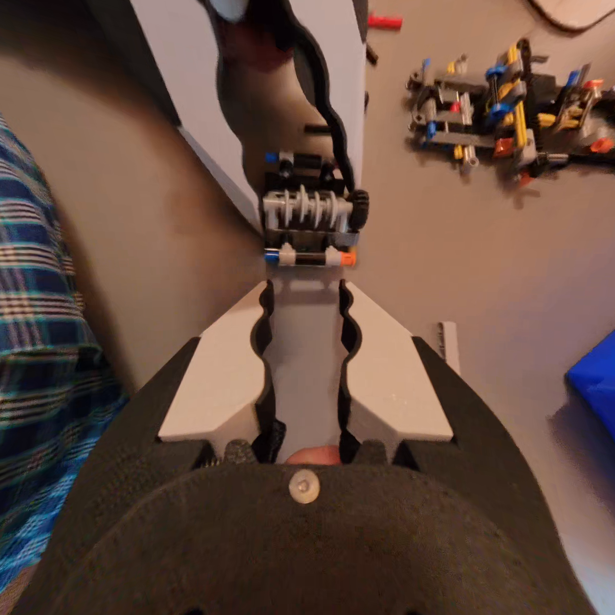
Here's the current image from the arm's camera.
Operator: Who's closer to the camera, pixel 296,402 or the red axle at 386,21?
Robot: pixel 296,402
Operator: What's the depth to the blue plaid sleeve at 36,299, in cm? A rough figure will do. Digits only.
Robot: 9
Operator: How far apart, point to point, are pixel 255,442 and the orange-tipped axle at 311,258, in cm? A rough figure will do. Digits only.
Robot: 11
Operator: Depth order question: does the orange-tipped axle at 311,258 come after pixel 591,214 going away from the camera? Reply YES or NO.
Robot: NO
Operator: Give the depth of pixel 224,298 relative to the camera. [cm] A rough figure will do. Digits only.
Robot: 15
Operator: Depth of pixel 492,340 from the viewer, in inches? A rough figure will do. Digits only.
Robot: 7
